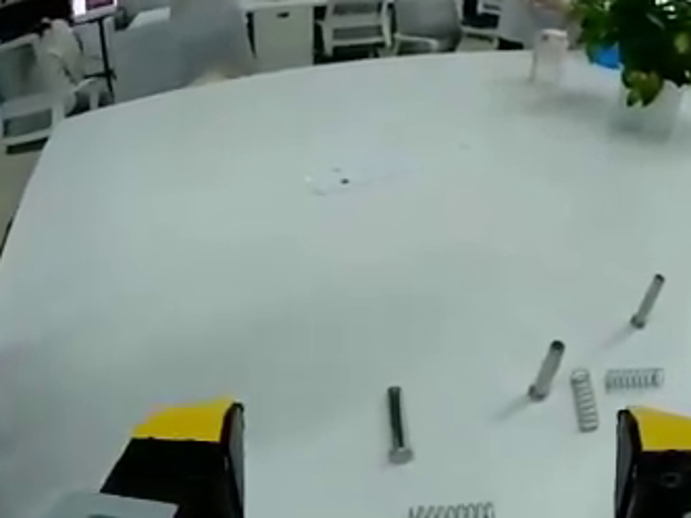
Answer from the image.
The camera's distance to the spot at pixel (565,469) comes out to 10 inches.
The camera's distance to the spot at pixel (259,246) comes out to 19 inches.
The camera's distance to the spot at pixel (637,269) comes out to 16 inches.
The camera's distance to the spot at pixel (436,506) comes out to 10 inches.
